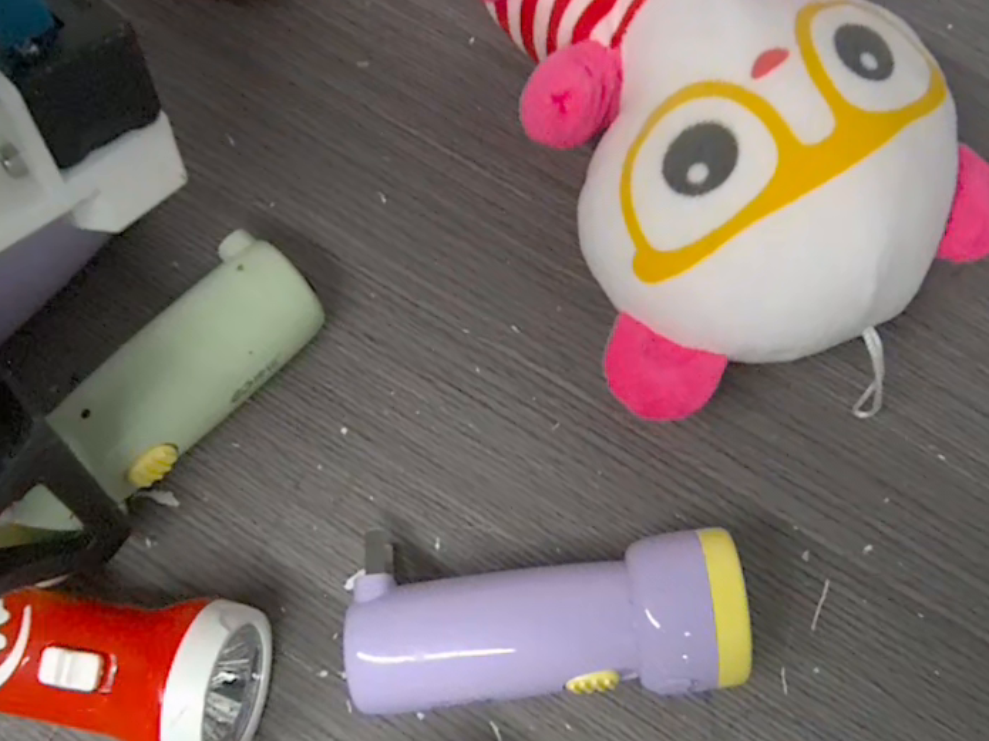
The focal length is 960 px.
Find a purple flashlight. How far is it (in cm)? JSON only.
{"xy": [582, 627], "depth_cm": 27.6}
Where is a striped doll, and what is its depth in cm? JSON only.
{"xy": [781, 189], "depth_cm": 26.4}
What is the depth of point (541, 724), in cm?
30.6
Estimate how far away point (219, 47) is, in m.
0.36
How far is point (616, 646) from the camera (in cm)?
27.5
